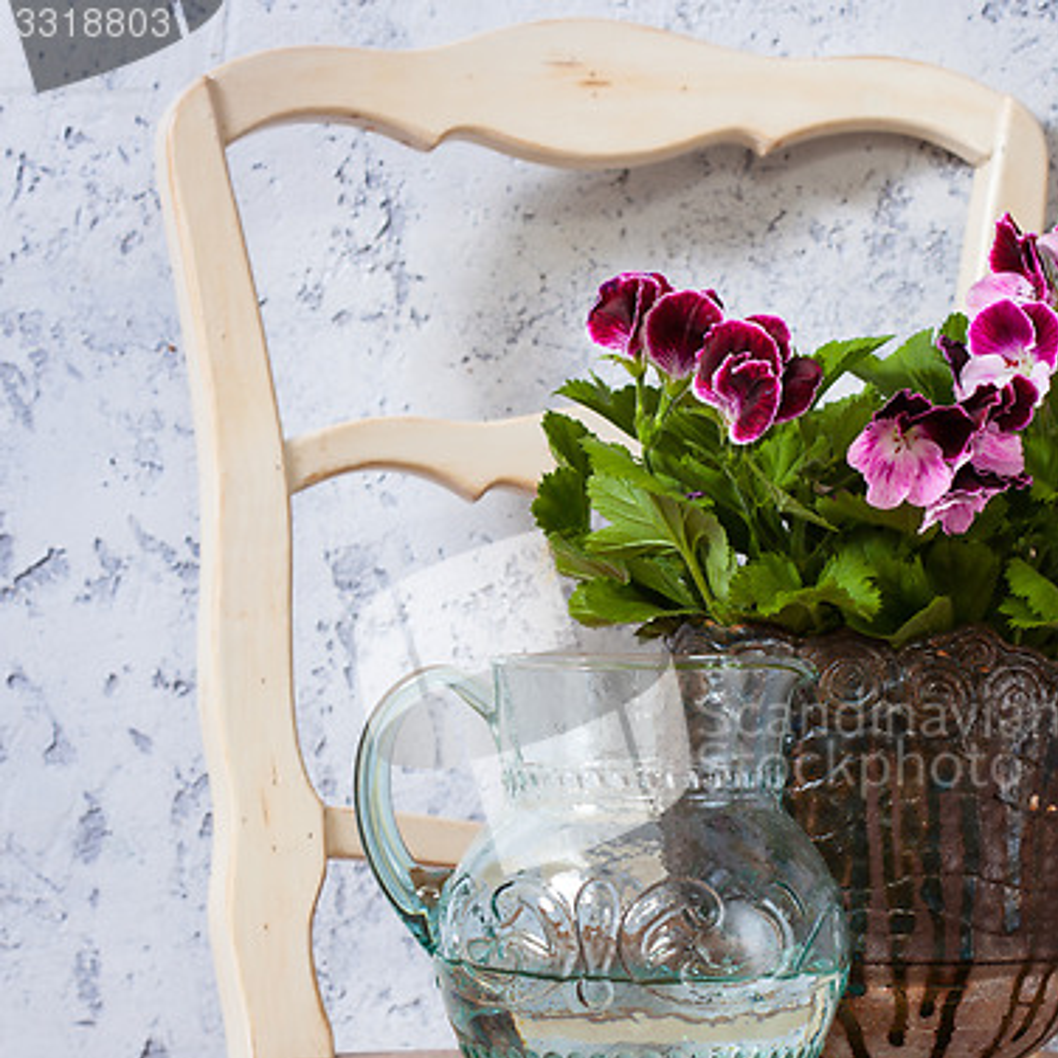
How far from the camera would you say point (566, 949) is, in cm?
Approx. 101.7 cm.
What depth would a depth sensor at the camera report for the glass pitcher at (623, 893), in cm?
Approx. 101.9 cm.
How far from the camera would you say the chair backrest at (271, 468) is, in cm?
Approx. 142.4 cm.
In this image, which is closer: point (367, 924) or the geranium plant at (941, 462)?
The geranium plant at (941, 462).
